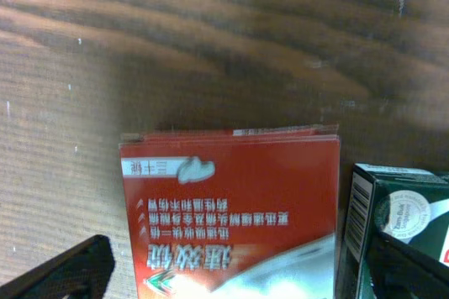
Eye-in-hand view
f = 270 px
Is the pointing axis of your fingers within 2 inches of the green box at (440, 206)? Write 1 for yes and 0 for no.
0
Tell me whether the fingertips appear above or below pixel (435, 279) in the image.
above
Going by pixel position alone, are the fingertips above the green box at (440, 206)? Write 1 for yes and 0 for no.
0
